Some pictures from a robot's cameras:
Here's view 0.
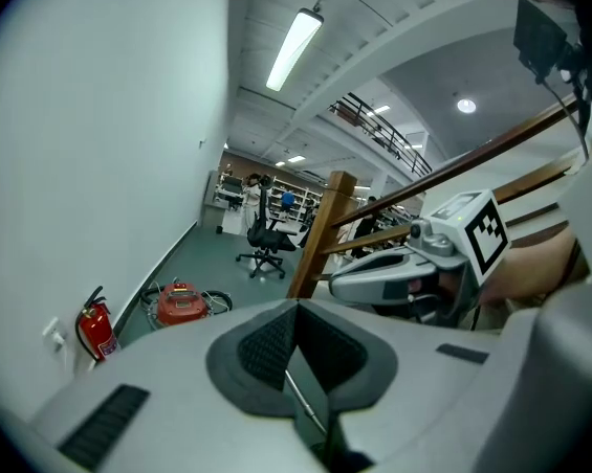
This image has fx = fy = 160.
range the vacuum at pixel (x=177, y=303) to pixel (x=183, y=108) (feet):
4.1
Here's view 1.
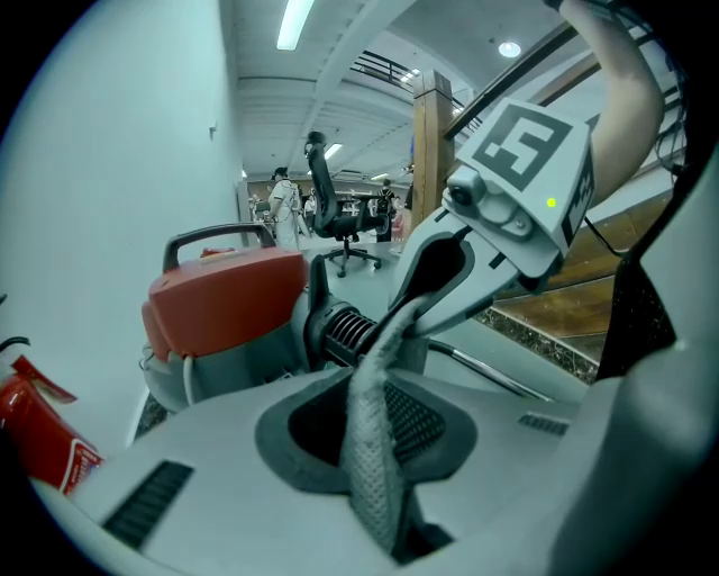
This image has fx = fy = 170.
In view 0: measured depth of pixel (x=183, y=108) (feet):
2.5
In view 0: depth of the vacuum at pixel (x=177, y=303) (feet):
1.9
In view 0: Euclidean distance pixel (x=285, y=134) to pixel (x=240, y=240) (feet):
8.8
